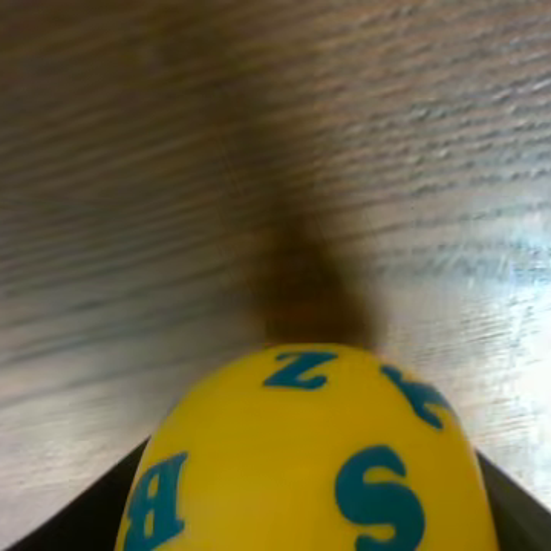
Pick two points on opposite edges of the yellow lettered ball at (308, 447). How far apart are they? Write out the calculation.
True size ≈ 4.5 cm
Edge pixels: (147, 447), (470, 447)
Size in the image = 470 - 147 = 323 px
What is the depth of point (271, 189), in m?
0.09
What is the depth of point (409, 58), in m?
0.08
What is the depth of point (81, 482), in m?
0.13
